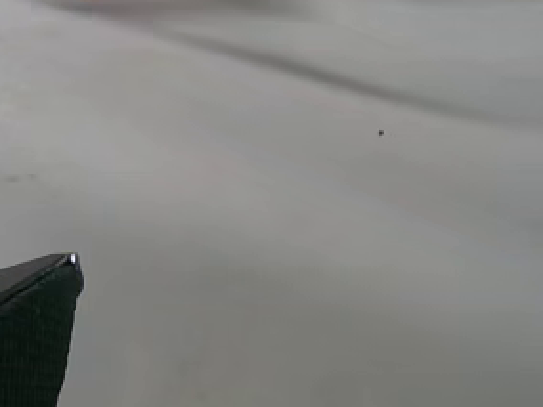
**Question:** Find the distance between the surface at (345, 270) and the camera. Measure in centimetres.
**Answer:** 17 centimetres.

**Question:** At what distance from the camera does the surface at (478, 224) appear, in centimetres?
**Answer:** 18 centimetres.

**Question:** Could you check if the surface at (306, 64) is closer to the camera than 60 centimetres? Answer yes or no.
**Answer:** Yes.

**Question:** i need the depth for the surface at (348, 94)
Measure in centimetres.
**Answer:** 23 centimetres.

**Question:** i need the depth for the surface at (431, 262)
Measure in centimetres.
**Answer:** 17 centimetres.

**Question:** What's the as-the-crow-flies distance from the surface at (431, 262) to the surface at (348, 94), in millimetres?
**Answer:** 71 millimetres.

